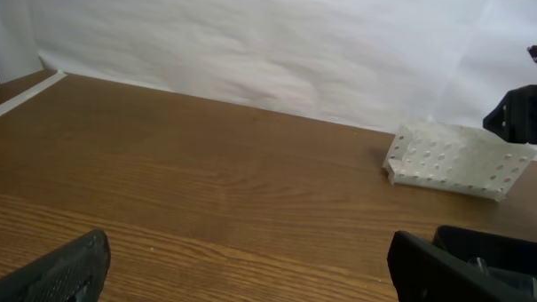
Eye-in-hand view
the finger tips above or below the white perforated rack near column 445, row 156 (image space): below
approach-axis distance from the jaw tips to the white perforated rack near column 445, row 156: 31.0 cm
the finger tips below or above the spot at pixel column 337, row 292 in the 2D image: above
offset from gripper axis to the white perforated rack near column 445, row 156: 28.7 cm right; 13.3 cm down
